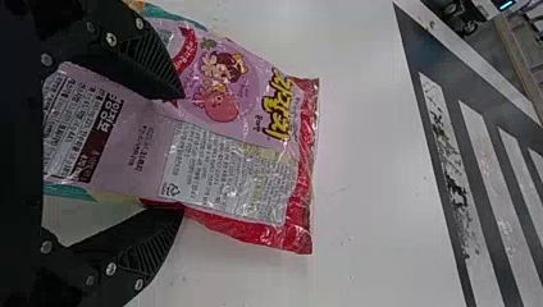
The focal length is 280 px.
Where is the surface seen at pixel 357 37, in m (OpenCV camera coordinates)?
(0.140, -0.196, 0.473)

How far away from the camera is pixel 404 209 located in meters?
0.366

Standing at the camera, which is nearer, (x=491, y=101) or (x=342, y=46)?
(x=342, y=46)

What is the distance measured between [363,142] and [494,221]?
2723 mm

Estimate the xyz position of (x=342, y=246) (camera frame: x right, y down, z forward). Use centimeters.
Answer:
(6.8, 9.6, 28.4)

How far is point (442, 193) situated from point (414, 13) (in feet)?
7.300

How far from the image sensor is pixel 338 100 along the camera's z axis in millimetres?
374

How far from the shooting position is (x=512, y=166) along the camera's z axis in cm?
317.2

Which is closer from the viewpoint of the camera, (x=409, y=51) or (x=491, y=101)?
(x=409, y=51)

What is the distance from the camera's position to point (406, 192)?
0.382 m

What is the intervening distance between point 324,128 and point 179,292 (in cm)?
23.0

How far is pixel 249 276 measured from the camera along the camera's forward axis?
22.0 centimetres

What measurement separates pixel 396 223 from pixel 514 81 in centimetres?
636.1

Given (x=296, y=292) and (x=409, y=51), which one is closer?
(x=296, y=292)

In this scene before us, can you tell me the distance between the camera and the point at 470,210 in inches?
85.67

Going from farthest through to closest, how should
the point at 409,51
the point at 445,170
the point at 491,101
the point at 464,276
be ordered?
the point at 491,101, the point at 409,51, the point at 445,170, the point at 464,276

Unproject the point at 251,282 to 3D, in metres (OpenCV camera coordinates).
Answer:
(-0.019, 0.103, 0.220)

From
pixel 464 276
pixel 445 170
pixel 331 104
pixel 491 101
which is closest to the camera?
pixel 331 104

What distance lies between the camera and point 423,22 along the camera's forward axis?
3.194 metres

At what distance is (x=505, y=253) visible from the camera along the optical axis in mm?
2250

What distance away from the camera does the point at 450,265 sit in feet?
1.242

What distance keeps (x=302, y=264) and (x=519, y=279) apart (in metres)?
2.915

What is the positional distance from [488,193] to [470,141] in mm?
527
